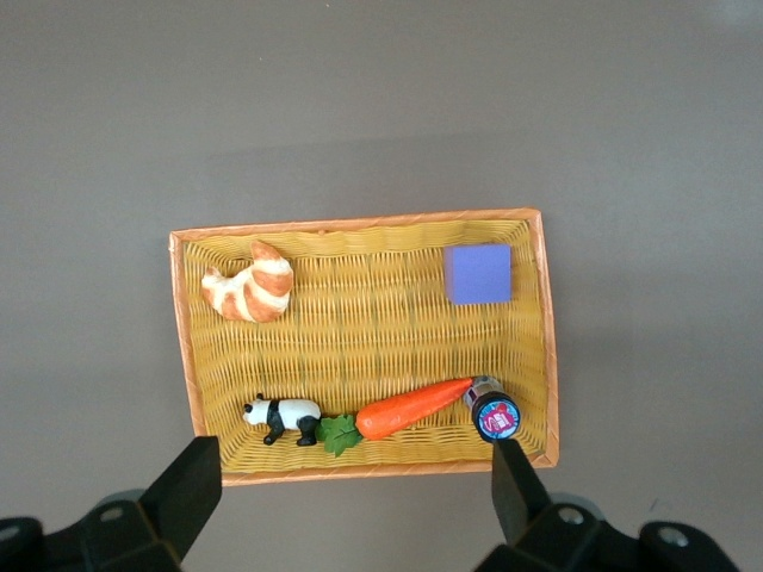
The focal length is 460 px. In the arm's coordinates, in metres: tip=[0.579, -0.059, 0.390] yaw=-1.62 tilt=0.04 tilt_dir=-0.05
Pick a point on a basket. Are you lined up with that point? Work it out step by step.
Basket: at (370, 330)
Spot straight below the gripper: (377, 327)
Offset right in the picture ≈ -0.009 m
Offset up in the picture ≈ -0.003 m
Picture right, in the arm's axes = (cos(yaw), sin(yaw)) = (cos(-1.62), sin(-1.62)) = (-0.049, -0.999)
Picture up, in the arm's axes = (-sin(yaw), cos(yaw)) = (0.999, -0.049)
Move = offset right × picture right + offset up × picture up = -0.009 × (-0.049, -0.999) + (-0.003) × (0.999, -0.049) = (-0.003, 0.009) m
Target = tip + move = (0.579, -0.059) + (-0.003, 0.009) = (0.576, -0.050) m
Length of the move = √((-0.003)² + 0.009²) = 0.009 m
Lined up (within 0.02 m)? 0.009 < 0.02, so yes
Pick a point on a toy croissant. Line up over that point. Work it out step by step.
Toy croissant: at (253, 297)
Spot straight below the gripper: (377, 327)
Offset right in the picture ≈ -0.133 m
Offset up in the picture ≈ 0.041 m
Picture right, in the arm's axes = (cos(yaw), sin(yaw)) = (cos(-1.62), sin(-1.62)) = (-0.049, -0.999)
Picture up, in the arm's axes = (-sin(yaw), cos(yaw)) = (0.999, -0.049)
Move = offset right × picture right + offset up × picture up = -0.133 × (-0.049, -0.999) + 0.041 × (0.999, -0.049) = (0.047, 0.131) m
Target = tip + move = (0.579, -0.059) + (0.047, 0.131) = (0.626, 0.072) m
Length of the move = √(0.047² + 0.131²) = 0.139 m
Already lined up (within 0.02 m)? 0.139 ≥ 0.02, so no
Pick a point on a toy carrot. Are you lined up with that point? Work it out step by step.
Toy carrot: at (388, 416)
Spot straight below the gripper: (377, 327)
Offset right in the picture ≈ 0.011 m
Offset up in the picture ≈ -0.100 m
Picture right, in the arm's axes = (cos(yaw), sin(yaw)) = (cos(-1.62), sin(-1.62)) = (-0.049, -0.999)
Picture up, in the arm's axes = (-sin(yaw), cos(yaw)) = (0.999, -0.049)
Move = offset right × picture right + offset up × picture up = 0.011 × (-0.049, -0.999) + (-0.100) × (0.999, -0.049) = (-0.100, -0.006) m
Target = tip + move = (0.579, -0.059) + (-0.100, -0.006) = (0.479, -0.065) m
Length of the move = √((-0.100)² + (-0.006)²) = 0.100 m
Lined up (within 0.02 m)? 0.100 ≥ 0.02, so no
